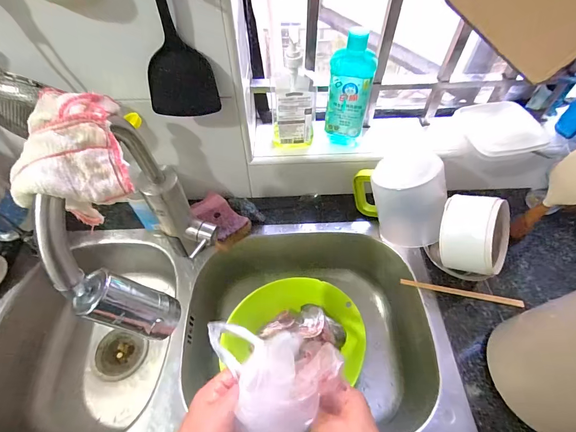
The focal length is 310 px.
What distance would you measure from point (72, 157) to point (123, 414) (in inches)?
21.09

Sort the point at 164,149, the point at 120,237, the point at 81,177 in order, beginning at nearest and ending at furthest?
the point at 81,177, the point at 164,149, the point at 120,237

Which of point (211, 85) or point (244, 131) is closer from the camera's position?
point (211, 85)

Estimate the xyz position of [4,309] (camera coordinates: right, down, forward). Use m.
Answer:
(-0.501, 0.164, 0.554)

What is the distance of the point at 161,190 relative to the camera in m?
0.449

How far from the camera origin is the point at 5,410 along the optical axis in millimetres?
524

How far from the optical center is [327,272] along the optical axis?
2.465 feet

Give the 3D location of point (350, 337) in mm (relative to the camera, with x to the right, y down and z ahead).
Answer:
(123, 239, 617)

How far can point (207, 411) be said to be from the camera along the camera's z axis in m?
0.328

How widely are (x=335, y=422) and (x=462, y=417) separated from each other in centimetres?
24.4

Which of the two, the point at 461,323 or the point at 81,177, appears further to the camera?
the point at 461,323

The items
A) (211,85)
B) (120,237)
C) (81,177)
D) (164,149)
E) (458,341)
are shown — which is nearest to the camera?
(81,177)

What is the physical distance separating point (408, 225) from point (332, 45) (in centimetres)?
38.7

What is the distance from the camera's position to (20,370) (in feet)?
1.828

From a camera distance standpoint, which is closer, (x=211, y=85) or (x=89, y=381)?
(x=211, y=85)

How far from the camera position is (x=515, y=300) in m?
0.535

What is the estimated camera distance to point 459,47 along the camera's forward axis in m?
0.533

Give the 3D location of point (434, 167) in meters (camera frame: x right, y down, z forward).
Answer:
(0.245, -0.081, 0.526)

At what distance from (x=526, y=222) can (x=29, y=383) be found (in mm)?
946

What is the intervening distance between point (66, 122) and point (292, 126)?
39.3cm

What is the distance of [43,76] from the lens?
0.476 metres

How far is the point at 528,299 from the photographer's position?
1.768ft

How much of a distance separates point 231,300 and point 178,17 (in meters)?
0.531
